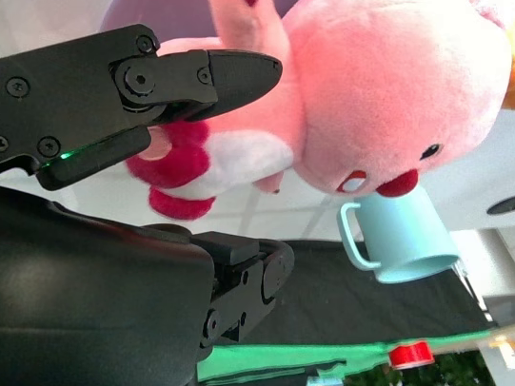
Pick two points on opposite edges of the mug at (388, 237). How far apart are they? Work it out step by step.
Actual size ≈ 9.0 cm
Edge pixels: (345, 251), (441, 222)
Size in the image = √((441 − 345)² + (251 − 222)²) = 100 px
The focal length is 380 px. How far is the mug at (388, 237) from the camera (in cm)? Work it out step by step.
Depth = focal length × actual size / size in the image = 380 × 9.0 / 100 = 34.2 cm
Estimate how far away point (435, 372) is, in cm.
349.6
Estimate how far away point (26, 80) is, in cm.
6.8
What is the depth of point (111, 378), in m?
0.066
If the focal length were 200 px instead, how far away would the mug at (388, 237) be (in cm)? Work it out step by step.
Depth = focal length × actual size / size in the image = 200 × 9.0 / 100 = 18.0 cm
